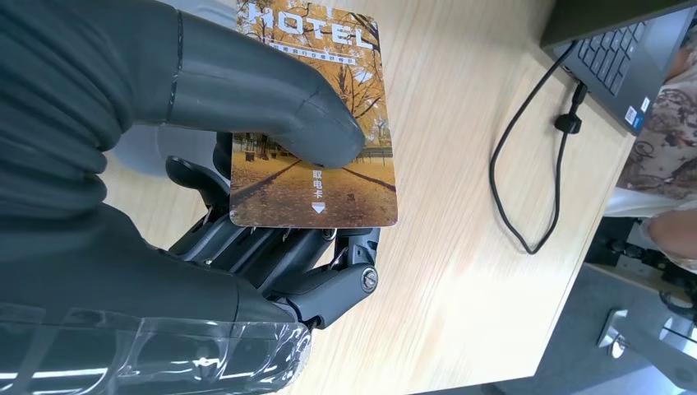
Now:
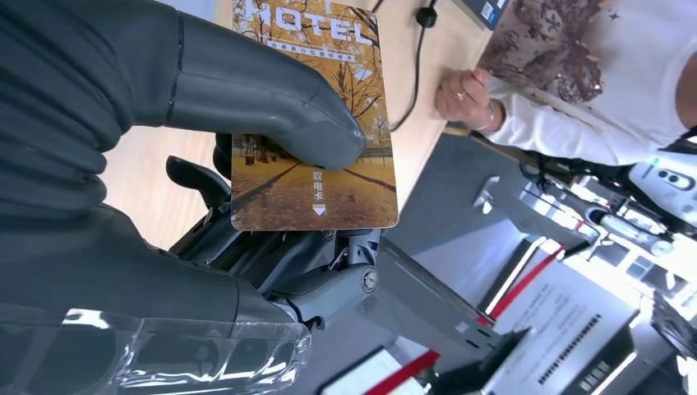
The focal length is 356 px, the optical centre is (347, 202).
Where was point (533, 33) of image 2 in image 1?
[672, 141]
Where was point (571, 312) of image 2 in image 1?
out of view
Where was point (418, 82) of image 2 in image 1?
[559, 198]
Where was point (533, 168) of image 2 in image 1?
[681, 300]
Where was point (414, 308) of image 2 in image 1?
out of view
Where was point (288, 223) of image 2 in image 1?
moved
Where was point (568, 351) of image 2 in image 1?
out of view
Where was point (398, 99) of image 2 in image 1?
[537, 214]
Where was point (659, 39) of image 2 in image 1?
out of view
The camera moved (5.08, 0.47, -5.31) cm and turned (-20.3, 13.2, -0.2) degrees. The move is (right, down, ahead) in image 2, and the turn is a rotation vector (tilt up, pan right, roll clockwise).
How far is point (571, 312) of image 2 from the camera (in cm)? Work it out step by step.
Same point in image 1: out of view, so can't triangulate
Depth by eye: about 533.2 cm
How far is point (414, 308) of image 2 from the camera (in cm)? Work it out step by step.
Same point in image 1: out of view, so can't triangulate
Depth by eye: about 130.5 cm
